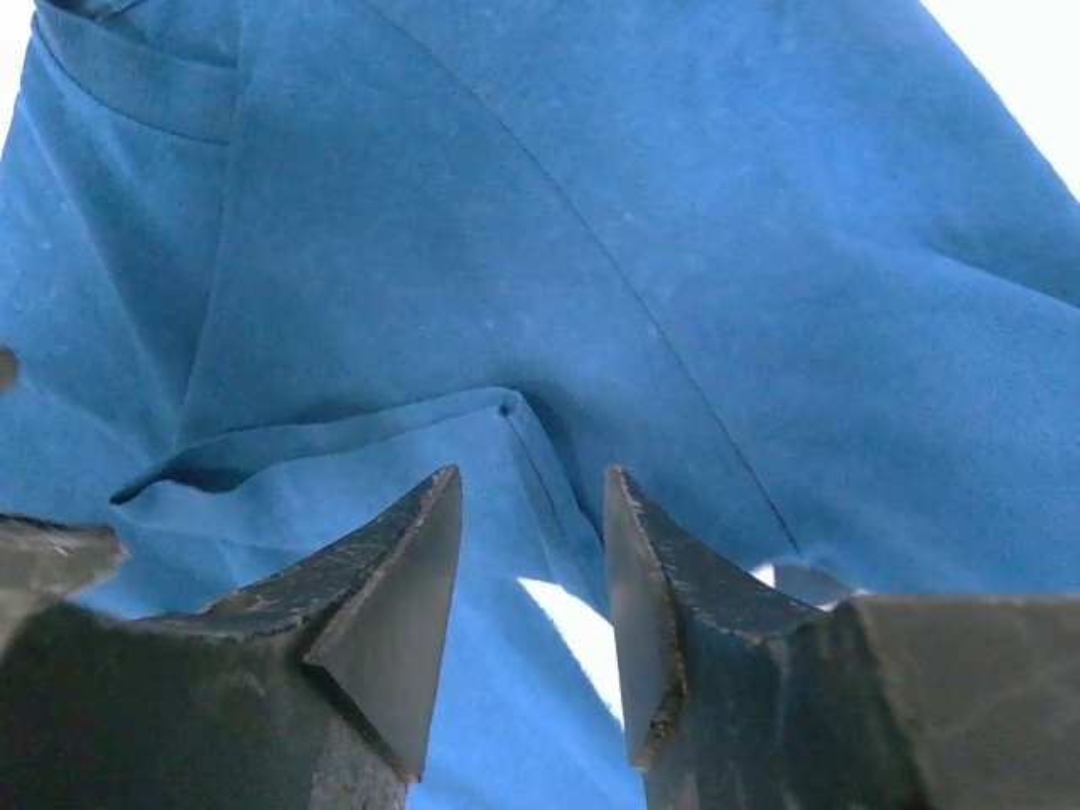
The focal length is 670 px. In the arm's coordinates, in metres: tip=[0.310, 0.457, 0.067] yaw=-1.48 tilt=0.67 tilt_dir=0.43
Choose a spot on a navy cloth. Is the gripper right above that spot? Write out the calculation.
Navy cloth: at (334, 248)
Going straight down, the gripper lands at: (575, 430)
Offset right in the image: about -0.071 m
Offset up in the image: about 0.050 m
Image right, in the arm's axes = (cos(yaw), sin(yaw)) = (cos(-1.48), sin(-1.48)) = (0.091, -0.996)
Image up, in the arm's axes = (-sin(yaw), cos(yaw)) = (0.996, 0.091)
Move = offset right * image right + offset up * image up = -0.071 * (0.091, -0.996) + 0.050 * (0.996, 0.091) = (0.043, 0.075) m
Target = tip + move = (0.310, 0.457) + (0.043, 0.075) = (0.353, 0.532) m
Distance to move = sqrt(0.043^2 + 0.075^2) = 0.086 m
Lined up (within 0.02 m)? 0.086 >= 0.02, so no
